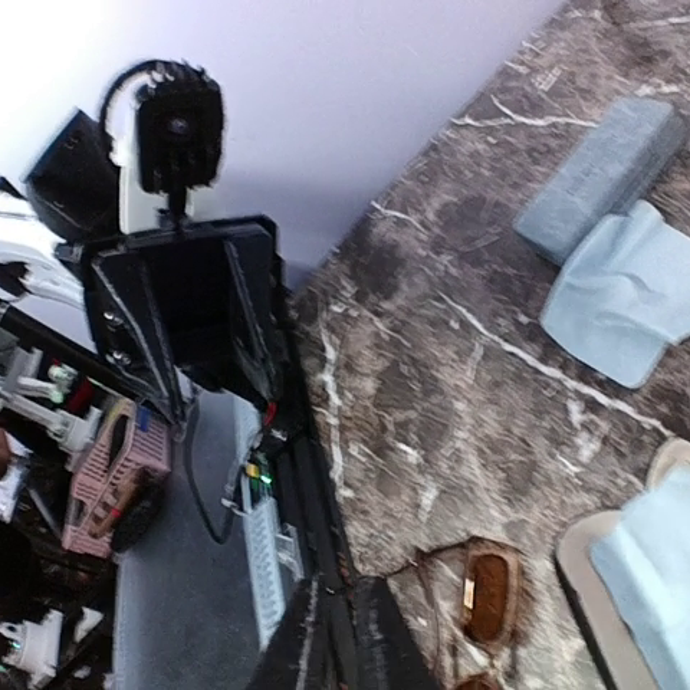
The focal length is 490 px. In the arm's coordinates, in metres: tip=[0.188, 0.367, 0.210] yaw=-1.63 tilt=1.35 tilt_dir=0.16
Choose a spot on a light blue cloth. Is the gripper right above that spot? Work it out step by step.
Light blue cloth: at (638, 288)
Spot straight below the gripper: (590, 645)
Gap right in the picture ≈ 0.092 m
Gap up in the picture ≈ 0.194 m
Picture right, in the arm's axes = (cos(yaw), sin(yaw)) = (cos(-1.63), sin(-1.63)) = (-0.059, -0.998)
Picture up, in the arm's axes = (-sin(yaw), cos(yaw)) = (0.998, -0.059)
Move = gap right × picture right + gap up × picture up = 0.092 × (-0.059, -0.998) + 0.194 × (0.998, -0.059) = (0.188, -0.103) m
New position = tip + move = (0.188, 0.367) + (0.188, -0.103) = (0.376, 0.264) m
Length of the move = √(0.188² + (-0.103)²) = 0.214 m
Lined up (within 0.02 m)? 0.214 ≥ 0.02, so no
